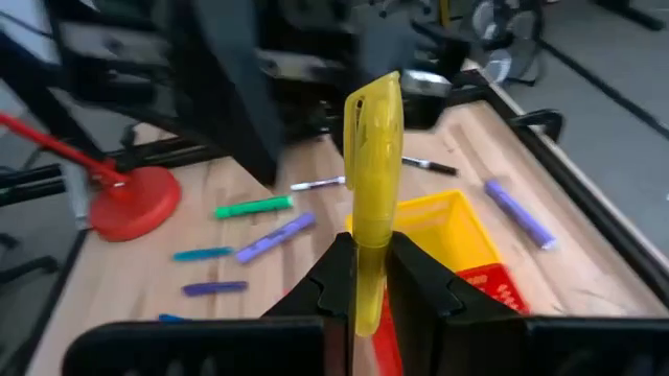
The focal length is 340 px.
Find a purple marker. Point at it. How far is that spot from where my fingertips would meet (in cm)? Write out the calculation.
Where the fingertips would meet: at (372, 245), depth ≈ 10.9 cm
Purple marker: at (270, 240), depth ≈ 46.8 cm
Ahead = object depth - fingertip depth = 46.8 - 10.9 = 35.9 cm
Right of the fingertips ≈ -10.7 cm
Down from the fingertips ≈ 5.5 cm
Distance = √(ahead² + right² + down²) = √(35.9² + (-10.7)² + 5.5²) = 37.9 cm
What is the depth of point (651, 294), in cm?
36.3
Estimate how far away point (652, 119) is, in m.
1.790
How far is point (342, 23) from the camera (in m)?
0.149
